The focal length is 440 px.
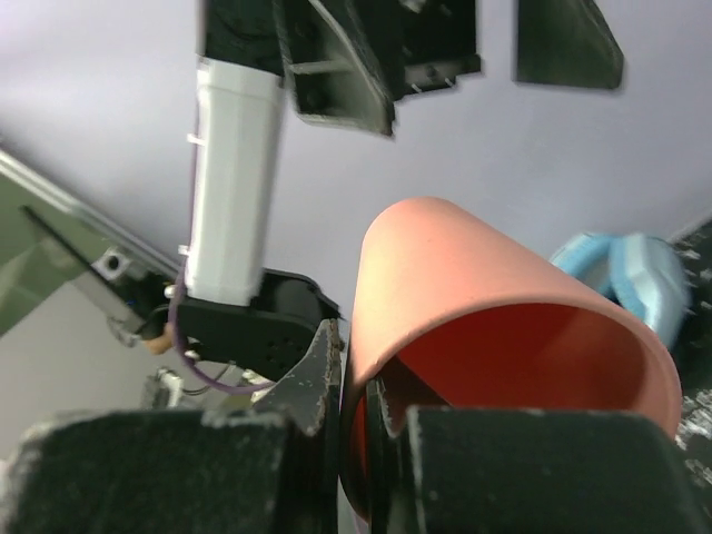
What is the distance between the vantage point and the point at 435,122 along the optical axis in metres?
0.592

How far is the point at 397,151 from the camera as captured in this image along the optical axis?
2.023ft

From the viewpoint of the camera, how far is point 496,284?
9.5 centimetres

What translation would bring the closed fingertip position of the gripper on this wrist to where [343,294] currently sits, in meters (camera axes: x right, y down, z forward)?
(-0.028, 0.019, 0.608)

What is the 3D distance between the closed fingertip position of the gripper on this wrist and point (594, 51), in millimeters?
151

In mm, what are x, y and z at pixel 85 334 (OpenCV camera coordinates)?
(-1300, 295, 2039)

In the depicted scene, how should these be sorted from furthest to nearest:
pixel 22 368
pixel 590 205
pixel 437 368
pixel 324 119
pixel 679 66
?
pixel 22 368
pixel 590 205
pixel 679 66
pixel 324 119
pixel 437 368

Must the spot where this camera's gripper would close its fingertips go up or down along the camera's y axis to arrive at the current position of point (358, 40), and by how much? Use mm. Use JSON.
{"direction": "up", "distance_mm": 106}

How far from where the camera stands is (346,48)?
6.74 inches

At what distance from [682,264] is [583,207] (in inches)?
5.82

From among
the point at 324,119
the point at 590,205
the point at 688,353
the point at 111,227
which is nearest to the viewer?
the point at 324,119

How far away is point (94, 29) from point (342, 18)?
56.2 centimetres

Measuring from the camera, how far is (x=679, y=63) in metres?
0.532

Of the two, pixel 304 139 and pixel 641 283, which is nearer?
pixel 641 283

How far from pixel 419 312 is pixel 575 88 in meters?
0.160

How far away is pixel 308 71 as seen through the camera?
0.203 meters

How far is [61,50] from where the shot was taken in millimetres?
574

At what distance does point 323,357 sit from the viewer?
105 millimetres

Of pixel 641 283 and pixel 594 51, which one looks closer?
pixel 594 51

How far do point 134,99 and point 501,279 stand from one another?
660 mm

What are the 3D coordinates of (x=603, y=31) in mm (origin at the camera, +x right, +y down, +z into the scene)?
(97, -96, 172)

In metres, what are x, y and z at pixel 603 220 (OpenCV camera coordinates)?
(0.365, -0.077, 0.650)

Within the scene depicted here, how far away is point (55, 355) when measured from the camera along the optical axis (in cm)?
194.7

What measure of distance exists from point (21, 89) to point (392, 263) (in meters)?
0.721

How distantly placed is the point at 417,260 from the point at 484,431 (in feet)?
0.308

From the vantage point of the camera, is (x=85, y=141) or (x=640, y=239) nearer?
(x=640, y=239)

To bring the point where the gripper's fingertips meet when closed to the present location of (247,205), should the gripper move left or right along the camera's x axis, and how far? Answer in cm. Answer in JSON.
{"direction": "left", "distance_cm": 8.2}
